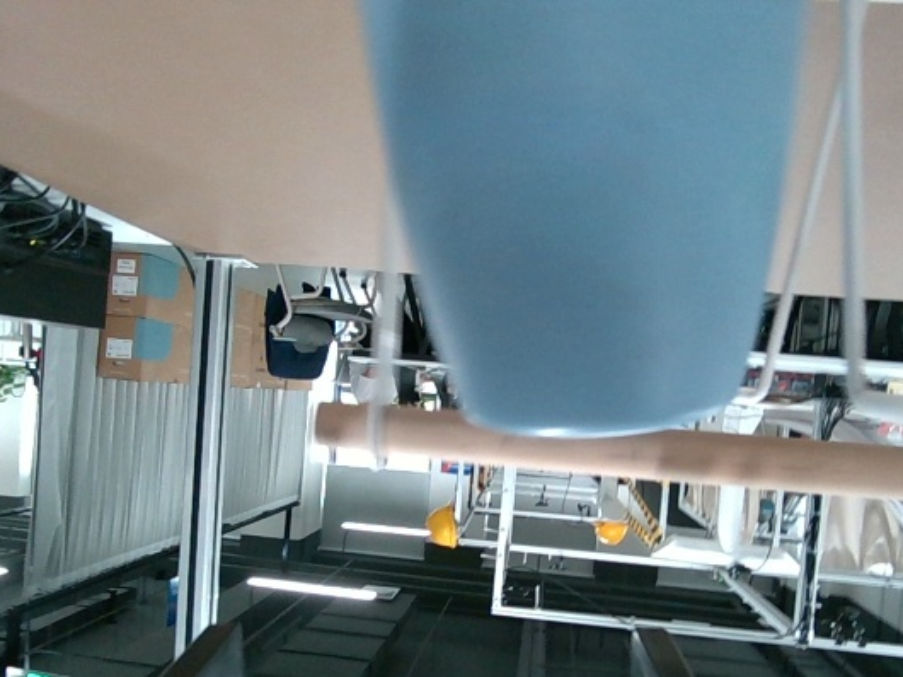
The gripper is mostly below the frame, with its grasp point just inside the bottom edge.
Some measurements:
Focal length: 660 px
The TCP must translate sideways to align with the light-blue cup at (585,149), by 0.026 m right.
On the wrist cam picture, the light-blue cup is away from where the fingers aim, vertically, by 0.108 m up.
